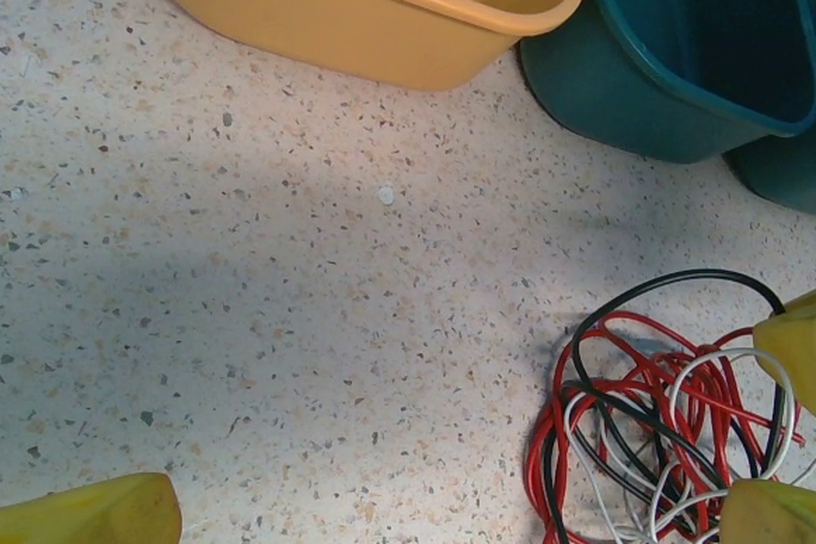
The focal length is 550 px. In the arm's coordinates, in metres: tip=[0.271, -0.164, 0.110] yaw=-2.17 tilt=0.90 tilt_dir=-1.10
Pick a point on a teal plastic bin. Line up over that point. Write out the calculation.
Teal plastic bin: pixel (697, 90)
Where the gripper would land: (289, 487)
Gap right in the image ≈ 0.137 m
Gap up in the image ≈ 0.158 m
Image right, in the arm's axes = (cos(yaw), sin(yaw)) = (cos(-2.17), sin(-2.17)) = (-0.564, -0.826)
Image up, in the arm's axes = (-sin(yaw), cos(yaw)) = (0.826, -0.564)
Move = gap right * image right + gap up * image up = 0.137 * (-0.564, -0.826) + 0.158 * (0.826, -0.564) = (0.053, -0.202) m
New position = tip + move = (0.271, -0.164) + (0.053, -0.202) = (0.324, -0.366) m
Length of the move = sqrt(0.053^2 + (-0.202)^2) = 0.209 m
Lined up already (within 0.02 m)? 0.209 >= 0.02, so no
